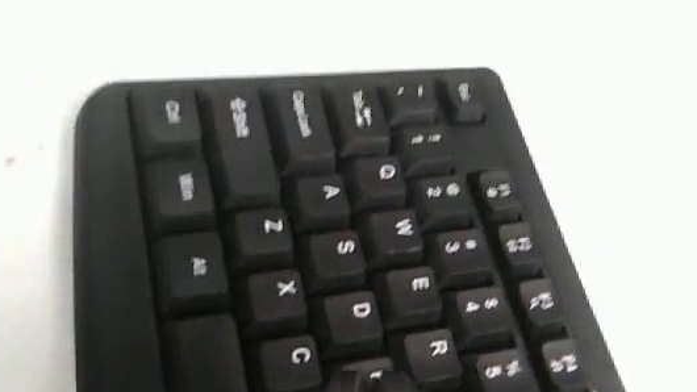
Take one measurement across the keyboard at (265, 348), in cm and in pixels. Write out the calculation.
True size ~ 14.6 cm
Edge pixels: (76, 353), (602, 340)
Size in the image = sqrt((602 - 76)**2 + (353 - 340)**2) = 526 px
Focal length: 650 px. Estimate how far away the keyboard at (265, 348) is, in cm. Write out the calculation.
Distance = focal length * true size / size in the image = 650 * 14.6 / 526 = 18.0 cm
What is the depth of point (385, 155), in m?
0.203
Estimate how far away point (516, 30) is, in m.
0.269
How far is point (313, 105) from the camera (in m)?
0.201
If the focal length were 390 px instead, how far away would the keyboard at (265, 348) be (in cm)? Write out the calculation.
Distance = focal length * true size / size in the image = 390 * 14.6 / 526 = 10.8 cm
